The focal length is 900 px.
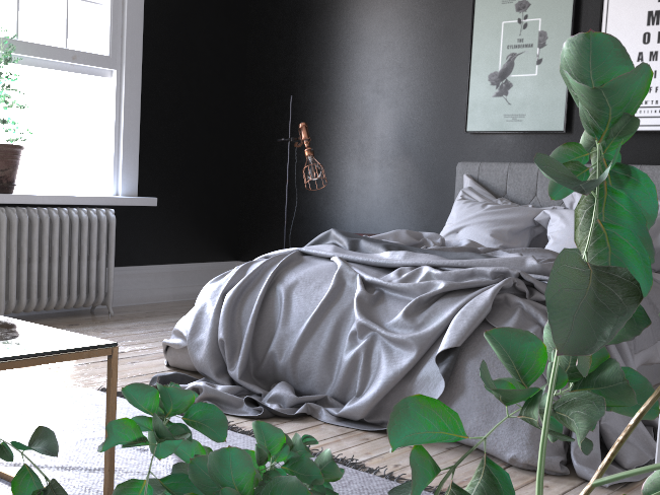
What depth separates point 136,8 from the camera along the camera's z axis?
23.2ft

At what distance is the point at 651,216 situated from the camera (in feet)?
1.07

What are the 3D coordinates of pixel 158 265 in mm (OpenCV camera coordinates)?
(-1476, 153, 7654)

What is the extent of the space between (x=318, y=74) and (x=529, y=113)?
2015 millimetres

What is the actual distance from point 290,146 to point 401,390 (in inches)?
173

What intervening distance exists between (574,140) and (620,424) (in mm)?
3153

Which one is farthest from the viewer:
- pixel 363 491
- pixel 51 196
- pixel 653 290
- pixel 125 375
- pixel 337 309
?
pixel 51 196

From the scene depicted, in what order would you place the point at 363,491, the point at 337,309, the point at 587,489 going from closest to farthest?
the point at 587,489 → the point at 363,491 → the point at 337,309

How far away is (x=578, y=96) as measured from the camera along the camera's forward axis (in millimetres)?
294

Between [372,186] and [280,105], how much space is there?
1.25 metres

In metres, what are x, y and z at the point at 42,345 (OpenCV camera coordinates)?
(-0.83, 0.28, 2.53)

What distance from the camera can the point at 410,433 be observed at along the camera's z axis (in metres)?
0.37

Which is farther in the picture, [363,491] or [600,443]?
[600,443]

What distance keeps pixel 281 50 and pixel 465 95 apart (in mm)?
1925

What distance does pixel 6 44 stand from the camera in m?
6.19

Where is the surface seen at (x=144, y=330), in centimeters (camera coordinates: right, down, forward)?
(-130, 58, 623)

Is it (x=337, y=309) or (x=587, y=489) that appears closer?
(x=587, y=489)

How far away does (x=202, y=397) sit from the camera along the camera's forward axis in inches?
164

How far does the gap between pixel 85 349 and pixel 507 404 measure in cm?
231

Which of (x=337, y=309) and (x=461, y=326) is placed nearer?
(x=461, y=326)

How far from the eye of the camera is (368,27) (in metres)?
7.53

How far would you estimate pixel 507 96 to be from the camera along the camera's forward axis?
6758 mm

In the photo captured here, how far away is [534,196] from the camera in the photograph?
652cm
